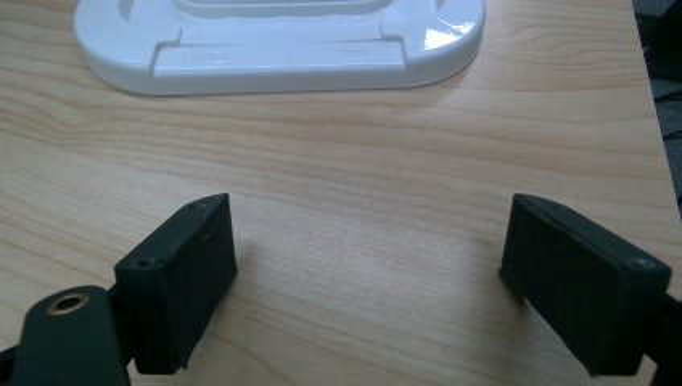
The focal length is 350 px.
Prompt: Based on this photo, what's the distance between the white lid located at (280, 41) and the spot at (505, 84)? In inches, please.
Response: 3.6 in.

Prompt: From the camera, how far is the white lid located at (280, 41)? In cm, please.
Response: 13.7 cm.

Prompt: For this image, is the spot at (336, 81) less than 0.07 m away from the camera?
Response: No.

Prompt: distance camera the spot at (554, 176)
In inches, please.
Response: 4.6 in.

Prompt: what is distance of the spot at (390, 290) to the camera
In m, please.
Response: 0.099 m.

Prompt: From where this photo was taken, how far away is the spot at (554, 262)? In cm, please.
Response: 7.1 cm.

